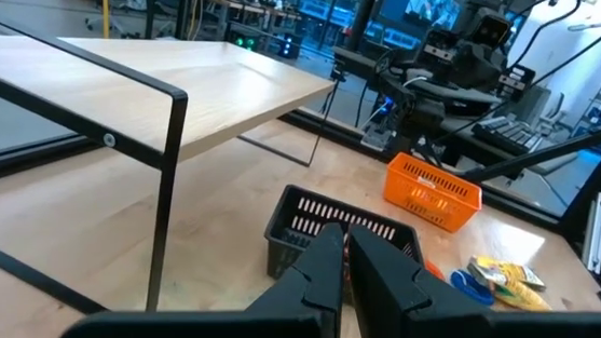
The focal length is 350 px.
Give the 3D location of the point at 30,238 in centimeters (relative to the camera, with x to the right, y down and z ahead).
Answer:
(-22.8, 5.9, 29.9)

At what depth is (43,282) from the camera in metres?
0.265

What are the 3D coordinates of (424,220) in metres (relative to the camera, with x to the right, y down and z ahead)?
(0.198, 0.082, 0.548)

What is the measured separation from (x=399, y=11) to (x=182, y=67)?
0.943 metres

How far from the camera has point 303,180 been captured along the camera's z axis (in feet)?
1.797

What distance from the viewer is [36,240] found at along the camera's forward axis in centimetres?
29.8

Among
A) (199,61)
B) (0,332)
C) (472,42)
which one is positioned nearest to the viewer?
(0,332)

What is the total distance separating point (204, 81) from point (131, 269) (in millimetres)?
179

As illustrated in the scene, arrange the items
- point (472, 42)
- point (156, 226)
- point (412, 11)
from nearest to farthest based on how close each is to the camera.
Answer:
point (156, 226), point (472, 42), point (412, 11)

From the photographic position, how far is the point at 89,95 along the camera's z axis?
0.225 meters

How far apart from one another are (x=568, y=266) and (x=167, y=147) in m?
0.644

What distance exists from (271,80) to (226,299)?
25.4 cm

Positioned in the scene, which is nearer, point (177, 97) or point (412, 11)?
point (177, 97)

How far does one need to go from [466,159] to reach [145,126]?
2.965 feet

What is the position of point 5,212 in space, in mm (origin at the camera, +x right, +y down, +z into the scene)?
(-263, 39, 317)

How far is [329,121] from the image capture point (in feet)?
2.652

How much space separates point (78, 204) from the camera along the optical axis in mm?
352

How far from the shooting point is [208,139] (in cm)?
22.8

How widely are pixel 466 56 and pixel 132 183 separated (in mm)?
494

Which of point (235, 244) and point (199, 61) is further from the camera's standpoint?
point (199, 61)

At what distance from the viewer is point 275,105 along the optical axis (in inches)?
13.15

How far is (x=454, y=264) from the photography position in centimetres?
45.6

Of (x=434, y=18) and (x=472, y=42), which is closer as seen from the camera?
(x=472, y=42)
